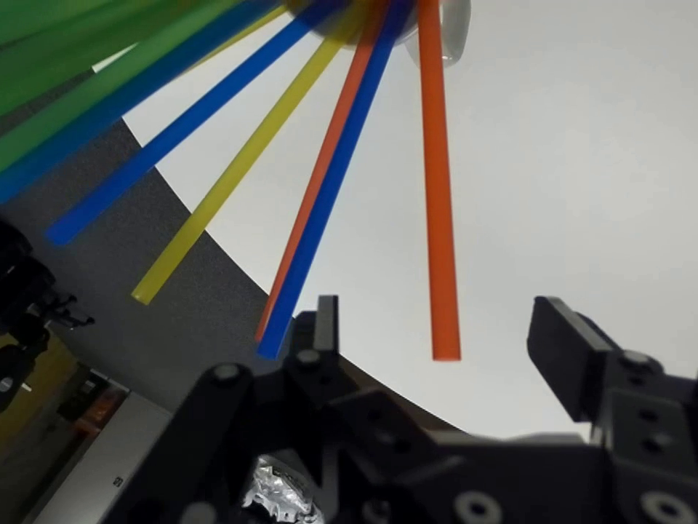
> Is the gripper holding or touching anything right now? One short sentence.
The gripper doesn't appear to be holding anything; its jaws are open.
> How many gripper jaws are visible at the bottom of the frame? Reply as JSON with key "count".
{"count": 2}
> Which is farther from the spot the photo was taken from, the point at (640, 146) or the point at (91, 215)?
The point at (640, 146), by depth.
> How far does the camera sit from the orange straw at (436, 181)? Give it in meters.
Close to 0.161 meters.
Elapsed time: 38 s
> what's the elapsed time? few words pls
38 seconds
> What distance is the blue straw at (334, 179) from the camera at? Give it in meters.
Close to 0.196 meters.
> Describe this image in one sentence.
A wrist-camera view shows a black gripper near a fan of green, blue, yellow and orange straws over a white surface, with a dark floor and some clutter beyond.
